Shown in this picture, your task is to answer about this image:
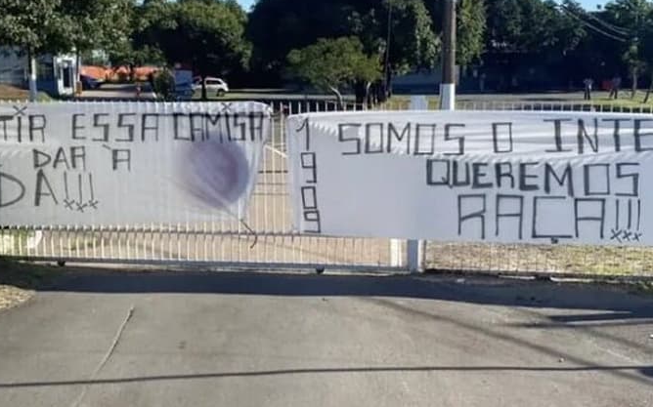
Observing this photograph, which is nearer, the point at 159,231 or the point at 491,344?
the point at 491,344

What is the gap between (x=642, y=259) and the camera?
9.33 metres

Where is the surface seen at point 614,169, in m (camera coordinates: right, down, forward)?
(2.66, -0.32, 7.34)

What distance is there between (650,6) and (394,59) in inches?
1281

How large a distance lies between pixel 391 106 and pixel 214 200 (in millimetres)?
2271

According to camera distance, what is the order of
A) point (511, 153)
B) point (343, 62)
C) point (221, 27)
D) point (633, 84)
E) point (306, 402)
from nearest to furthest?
point (306, 402) → point (511, 153) → point (343, 62) → point (221, 27) → point (633, 84)

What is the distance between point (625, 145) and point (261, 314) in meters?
3.68

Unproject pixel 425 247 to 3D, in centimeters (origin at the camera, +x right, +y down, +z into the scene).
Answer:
(109, 48, 871)

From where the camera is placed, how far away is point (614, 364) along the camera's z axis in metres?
5.42

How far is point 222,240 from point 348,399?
4187 millimetres

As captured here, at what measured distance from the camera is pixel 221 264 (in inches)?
315

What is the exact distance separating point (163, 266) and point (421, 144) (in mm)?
2896

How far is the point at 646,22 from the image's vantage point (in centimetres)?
4648

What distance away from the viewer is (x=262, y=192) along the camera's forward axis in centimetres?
826

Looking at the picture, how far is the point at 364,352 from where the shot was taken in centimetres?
557

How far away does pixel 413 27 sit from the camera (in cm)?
3653

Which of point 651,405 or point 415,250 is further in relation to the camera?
point 415,250

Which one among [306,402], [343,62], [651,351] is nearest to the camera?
[306,402]

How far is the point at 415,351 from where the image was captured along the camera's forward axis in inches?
221

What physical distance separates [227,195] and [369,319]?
2194 millimetres

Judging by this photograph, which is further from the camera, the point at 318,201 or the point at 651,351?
the point at 318,201

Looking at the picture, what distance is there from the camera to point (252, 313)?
256 inches

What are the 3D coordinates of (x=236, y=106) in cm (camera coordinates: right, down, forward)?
(-89, -95, 770)
